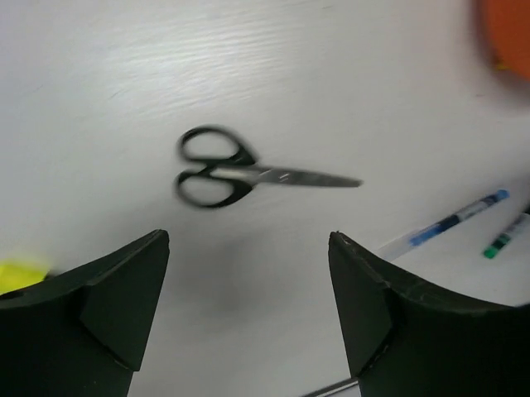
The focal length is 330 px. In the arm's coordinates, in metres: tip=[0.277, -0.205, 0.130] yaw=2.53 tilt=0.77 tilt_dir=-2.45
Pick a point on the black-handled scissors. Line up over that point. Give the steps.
Black-handled scissors: pixel (238, 171)
Where the gripper would land: (217, 201)
Offset right in the image: about 0.016 m
Offset up in the image: about 0.024 m
Image right, in the arm's axes = (cos(yaw), sin(yaw)) = (cos(2.53), sin(2.53)) = (-0.819, 0.574)
Image up, in the arm's axes = (-sin(yaw), cos(yaw)) = (-0.574, -0.819)
Move = offset right * image right + offset up * image up = 0.016 * (-0.819, 0.574) + 0.024 * (-0.574, -0.819) = (-0.027, -0.010) m
New position = tip + move = (0.277, -0.205) + (-0.027, -0.010) = (0.250, -0.215) m
Distance to move = sqrt((-0.027)^2 + (-0.010)^2) = 0.029 m
Lined up already (within 0.02 m)? 0.029 >= 0.02, so no
